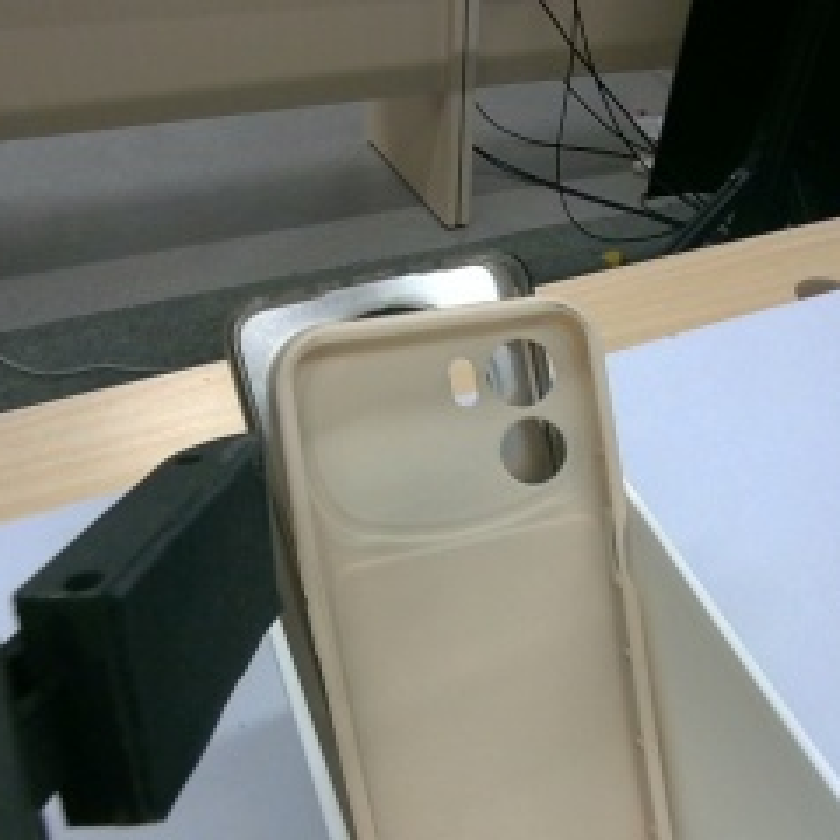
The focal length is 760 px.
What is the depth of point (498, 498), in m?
0.20
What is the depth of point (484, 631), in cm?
20.0
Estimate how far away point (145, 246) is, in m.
1.70
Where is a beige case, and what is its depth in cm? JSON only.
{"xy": [449, 470], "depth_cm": 19.9}
